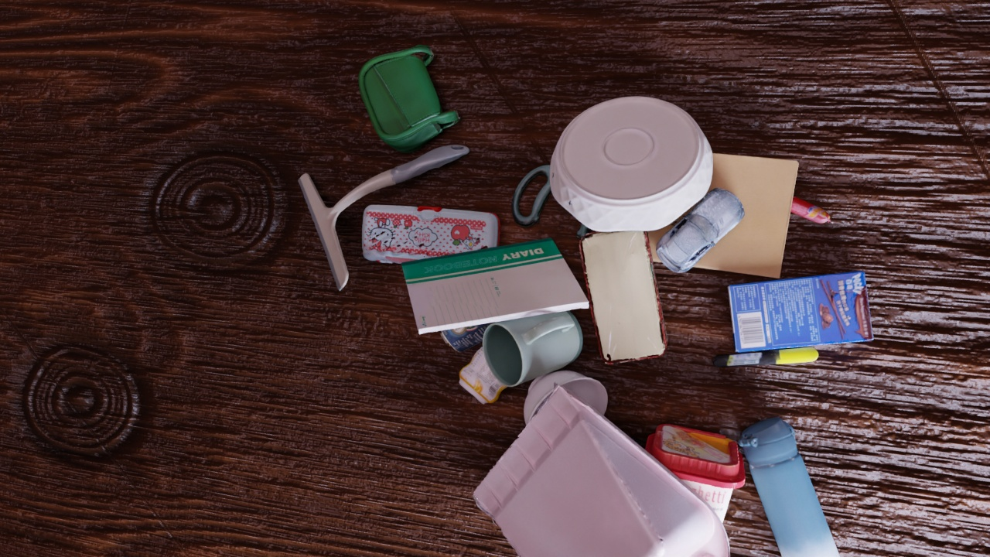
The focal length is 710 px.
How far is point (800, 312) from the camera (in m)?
0.861
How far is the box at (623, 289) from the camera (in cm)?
89.6
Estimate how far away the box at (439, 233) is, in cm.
99.5
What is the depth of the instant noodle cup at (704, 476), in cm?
86.4
